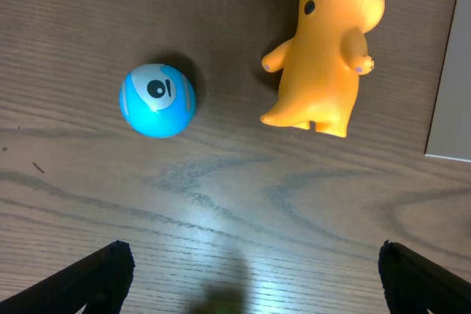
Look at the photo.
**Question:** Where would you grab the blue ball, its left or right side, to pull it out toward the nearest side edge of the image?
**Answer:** left

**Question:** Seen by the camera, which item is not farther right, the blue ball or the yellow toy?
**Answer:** the blue ball

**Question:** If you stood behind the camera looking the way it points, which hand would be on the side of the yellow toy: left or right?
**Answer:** right

